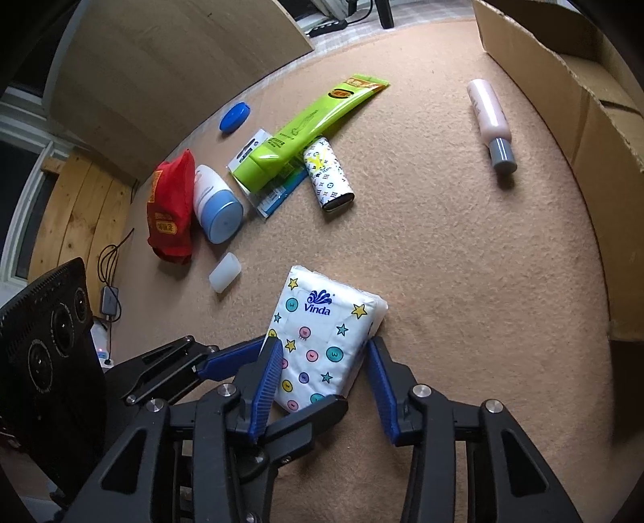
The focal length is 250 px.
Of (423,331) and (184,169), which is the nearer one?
(423,331)

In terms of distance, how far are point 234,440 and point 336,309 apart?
0.072m

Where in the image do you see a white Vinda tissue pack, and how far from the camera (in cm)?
(322, 322), 11.7 cm

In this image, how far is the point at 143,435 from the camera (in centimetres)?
5.1

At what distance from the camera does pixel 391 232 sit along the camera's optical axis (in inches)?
5.48

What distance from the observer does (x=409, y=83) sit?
0.492 ft

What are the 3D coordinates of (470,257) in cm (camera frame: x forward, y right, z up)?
(11.3, 7.6, 1.2)

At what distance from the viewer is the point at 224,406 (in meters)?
0.069

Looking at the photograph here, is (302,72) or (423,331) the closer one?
(423,331)

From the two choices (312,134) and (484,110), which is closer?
(484,110)

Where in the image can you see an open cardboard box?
(604,141)

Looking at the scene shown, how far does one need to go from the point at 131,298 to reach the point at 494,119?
1.787 feet

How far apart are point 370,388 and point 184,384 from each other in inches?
4.28

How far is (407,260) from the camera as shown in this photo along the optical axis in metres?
0.131

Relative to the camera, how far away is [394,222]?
13.9 cm

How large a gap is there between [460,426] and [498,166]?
12.8cm

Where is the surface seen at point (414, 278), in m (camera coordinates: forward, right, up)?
(0.127, 0.048, 0.001)

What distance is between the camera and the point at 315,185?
161 mm

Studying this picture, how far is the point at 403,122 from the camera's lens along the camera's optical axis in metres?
0.147
